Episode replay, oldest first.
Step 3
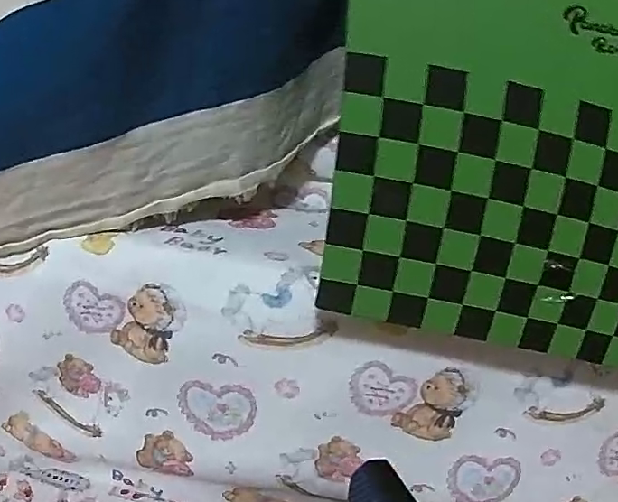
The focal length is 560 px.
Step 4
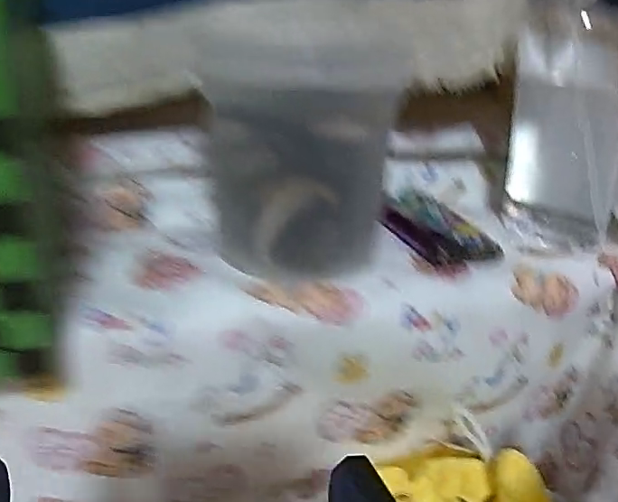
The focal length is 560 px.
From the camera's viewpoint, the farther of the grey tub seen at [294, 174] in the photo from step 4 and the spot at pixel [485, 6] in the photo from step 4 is the spot at pixel [485, 6] in the photo from step 4.
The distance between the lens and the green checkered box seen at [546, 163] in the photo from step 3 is 17.5 cm.
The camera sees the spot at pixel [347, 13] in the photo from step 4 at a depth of 27.2 cm.
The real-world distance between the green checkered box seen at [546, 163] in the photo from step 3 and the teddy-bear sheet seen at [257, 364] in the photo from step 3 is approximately 14.3 cm.
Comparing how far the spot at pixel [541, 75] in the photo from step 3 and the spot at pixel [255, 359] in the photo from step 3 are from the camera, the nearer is the spot at pixel [541, 75] in the photo from step 3.
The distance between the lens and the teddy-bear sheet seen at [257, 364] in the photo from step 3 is 23.5 cm.
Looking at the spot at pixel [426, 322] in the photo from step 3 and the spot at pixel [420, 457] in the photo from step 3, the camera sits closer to the spot at pixel [426, 322] in the photo from step 3.
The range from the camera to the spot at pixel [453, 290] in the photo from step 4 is 25.5 cm.
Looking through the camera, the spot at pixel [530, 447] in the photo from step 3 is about 23.5 cm away.
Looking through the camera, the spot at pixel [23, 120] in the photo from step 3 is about 19.8 cm away.
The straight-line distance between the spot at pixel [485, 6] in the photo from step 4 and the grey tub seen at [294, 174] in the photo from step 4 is 16.7 cm.
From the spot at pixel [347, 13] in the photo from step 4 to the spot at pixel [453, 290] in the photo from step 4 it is 14.8 cm.
